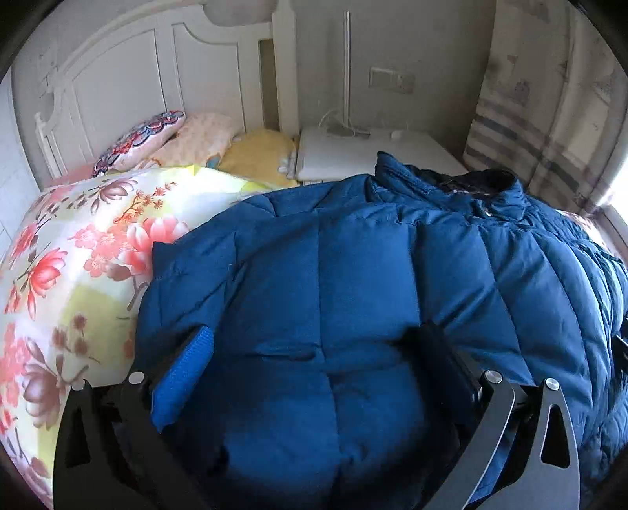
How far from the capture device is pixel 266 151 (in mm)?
651

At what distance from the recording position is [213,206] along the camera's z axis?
0.225m

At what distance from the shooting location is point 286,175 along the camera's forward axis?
1.917 feet

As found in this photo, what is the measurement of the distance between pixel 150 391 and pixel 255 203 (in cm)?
16.8

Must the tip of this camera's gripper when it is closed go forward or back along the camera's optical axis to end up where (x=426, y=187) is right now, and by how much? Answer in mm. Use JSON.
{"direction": "forward", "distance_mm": 79}

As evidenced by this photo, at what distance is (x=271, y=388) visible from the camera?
3.15 inches

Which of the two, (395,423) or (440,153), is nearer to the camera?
(395,423)

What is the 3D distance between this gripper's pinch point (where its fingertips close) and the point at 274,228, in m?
0.058

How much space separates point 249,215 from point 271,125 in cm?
75.7

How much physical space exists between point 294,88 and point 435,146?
52.8cm

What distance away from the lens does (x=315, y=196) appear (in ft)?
0.683

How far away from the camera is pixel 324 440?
65 mm

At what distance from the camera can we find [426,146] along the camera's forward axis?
0.703m

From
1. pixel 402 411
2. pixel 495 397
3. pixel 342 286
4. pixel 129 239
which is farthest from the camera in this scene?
pixel 129 239

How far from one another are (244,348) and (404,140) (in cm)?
83.8

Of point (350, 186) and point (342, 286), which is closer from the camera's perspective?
point (342, 286)

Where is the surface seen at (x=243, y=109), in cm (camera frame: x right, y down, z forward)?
(-25.9, -53.6, 71.8)

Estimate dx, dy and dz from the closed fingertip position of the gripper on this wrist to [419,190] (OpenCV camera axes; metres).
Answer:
(0.098, -0.100, 0.077)

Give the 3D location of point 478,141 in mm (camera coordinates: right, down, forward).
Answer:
(515, -374, 572)

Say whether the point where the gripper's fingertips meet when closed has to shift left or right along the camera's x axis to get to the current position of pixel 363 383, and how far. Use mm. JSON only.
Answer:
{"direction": "right", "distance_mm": 19}

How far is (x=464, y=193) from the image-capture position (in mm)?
203

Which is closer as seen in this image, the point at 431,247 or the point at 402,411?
the point at 402,411

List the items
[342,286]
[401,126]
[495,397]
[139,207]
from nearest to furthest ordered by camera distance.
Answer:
[495,397]
[342,286]
[139,207]
[401,126]

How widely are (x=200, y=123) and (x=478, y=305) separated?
0.833m

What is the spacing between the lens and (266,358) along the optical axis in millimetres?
92

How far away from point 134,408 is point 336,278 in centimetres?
9.7

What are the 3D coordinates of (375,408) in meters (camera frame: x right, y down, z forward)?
(0.022, 0.055, 0.075)
